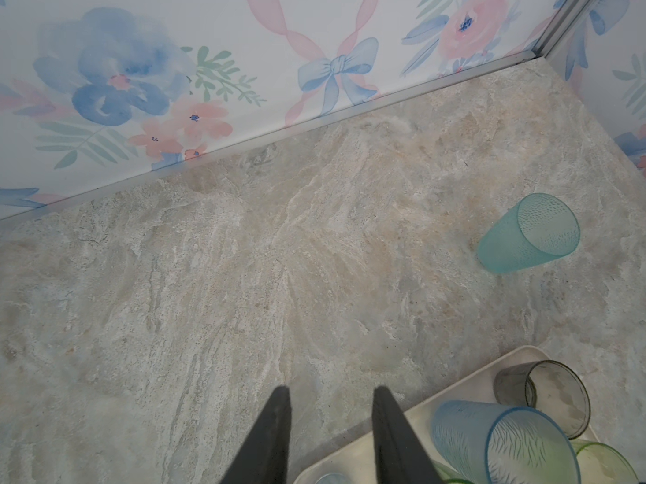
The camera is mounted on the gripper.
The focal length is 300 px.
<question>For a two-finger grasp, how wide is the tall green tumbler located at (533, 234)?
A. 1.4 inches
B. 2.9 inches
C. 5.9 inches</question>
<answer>B. 2.9 inches</answer>
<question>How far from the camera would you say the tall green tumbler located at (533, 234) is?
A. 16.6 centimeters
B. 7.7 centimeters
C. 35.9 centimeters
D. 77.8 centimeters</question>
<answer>C. 35.9 centimeters</answer>
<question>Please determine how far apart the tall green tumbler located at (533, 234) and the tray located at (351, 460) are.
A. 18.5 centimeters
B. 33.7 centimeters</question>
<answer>B. 33.7 centimeters</answer>
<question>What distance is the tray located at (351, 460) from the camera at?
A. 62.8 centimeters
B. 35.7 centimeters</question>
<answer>B. 35.7 centimeters</answer>
